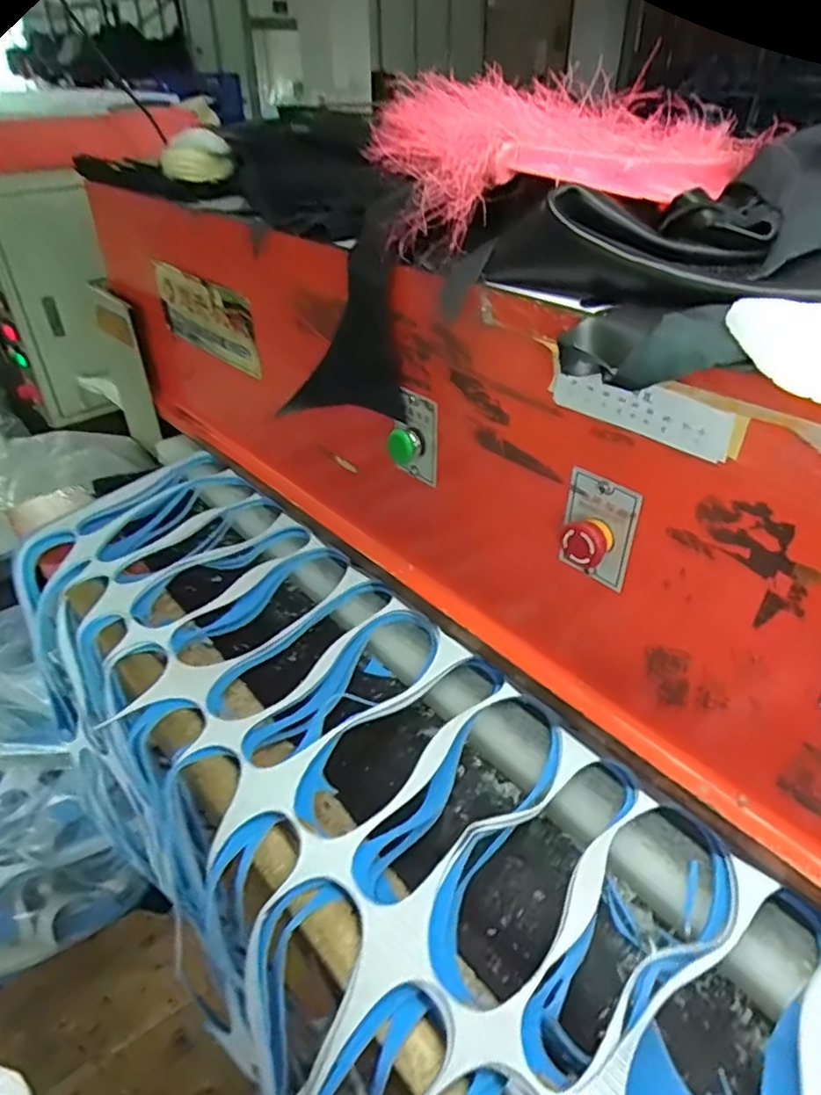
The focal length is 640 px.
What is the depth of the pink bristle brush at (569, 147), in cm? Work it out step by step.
Opposite edges: (402, 213), (774, 135)
Real size parallel to the image plane: about 31.0 cm
Size in the image = sqrt((774 - 402)^2 + (213 - 135)^2) = 380 px
Depth = focal length * real size / size in the image = 640 * 31.0 / 380 = 52.2 cm
